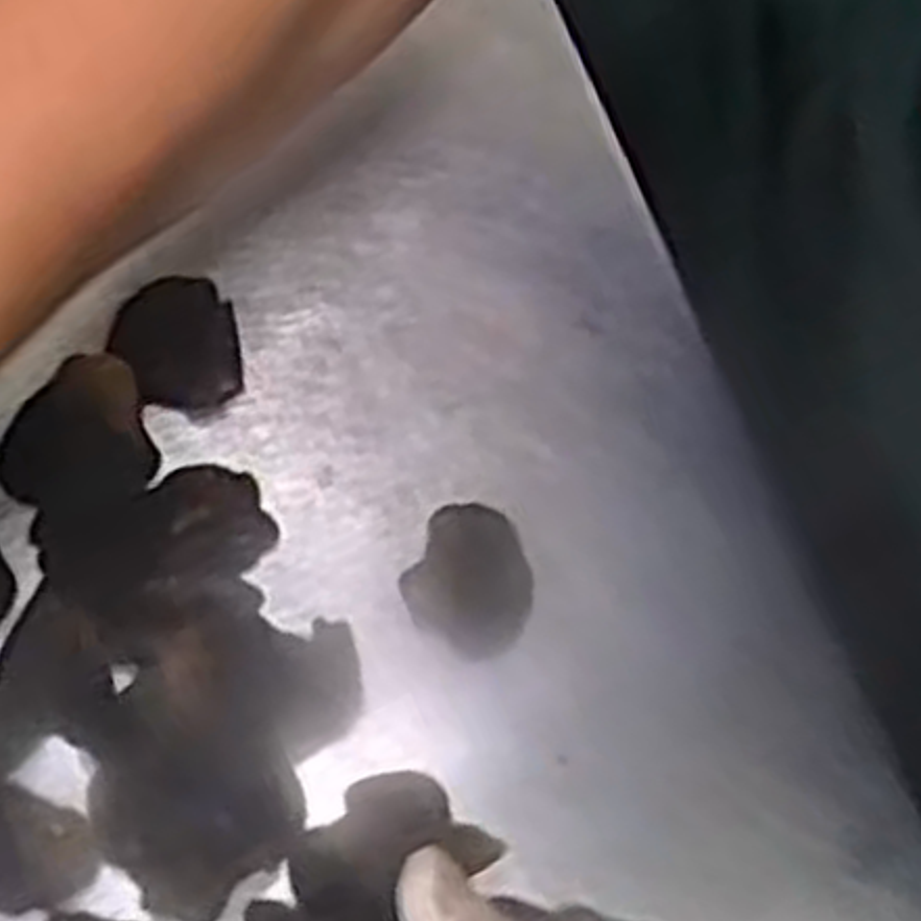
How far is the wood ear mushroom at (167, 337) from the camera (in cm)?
39.1
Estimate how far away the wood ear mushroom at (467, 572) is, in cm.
36.3
